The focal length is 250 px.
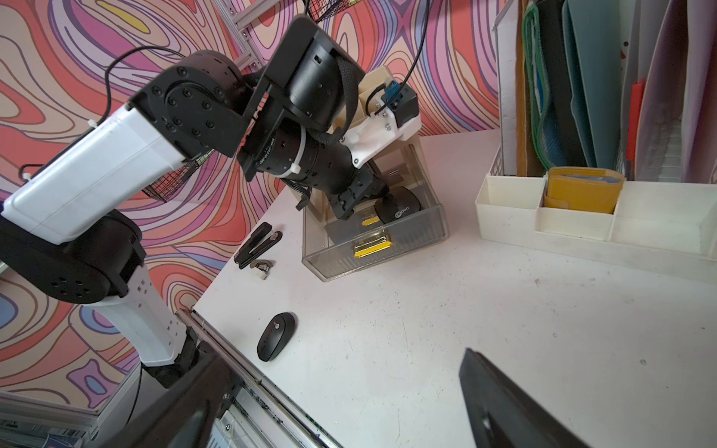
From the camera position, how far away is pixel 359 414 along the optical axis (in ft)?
1.265

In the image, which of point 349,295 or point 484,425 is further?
point 349,295

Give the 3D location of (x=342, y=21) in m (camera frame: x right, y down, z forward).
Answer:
(-0.011, -0.504, 0.673)

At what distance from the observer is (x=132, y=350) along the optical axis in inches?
26.72

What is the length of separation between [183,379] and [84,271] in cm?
30.9

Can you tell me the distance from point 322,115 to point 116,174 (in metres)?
0.192

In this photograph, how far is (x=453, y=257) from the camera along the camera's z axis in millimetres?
476

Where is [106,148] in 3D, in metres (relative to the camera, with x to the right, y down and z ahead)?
(-0.203, -0.059, 0.212)

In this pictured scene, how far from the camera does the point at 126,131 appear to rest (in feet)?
0.674

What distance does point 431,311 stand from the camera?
0.434m

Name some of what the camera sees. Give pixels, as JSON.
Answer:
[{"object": "clear drawer", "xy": [388, 255]}]

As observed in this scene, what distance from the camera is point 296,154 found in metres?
0.248

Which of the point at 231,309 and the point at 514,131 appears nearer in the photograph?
the point at 514,131

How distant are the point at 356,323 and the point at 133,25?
85.1 cm

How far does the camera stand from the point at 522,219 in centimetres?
39.8

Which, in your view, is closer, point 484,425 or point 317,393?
point 484,425

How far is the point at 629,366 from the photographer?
0.297m

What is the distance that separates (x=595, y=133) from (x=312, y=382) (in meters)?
0.548
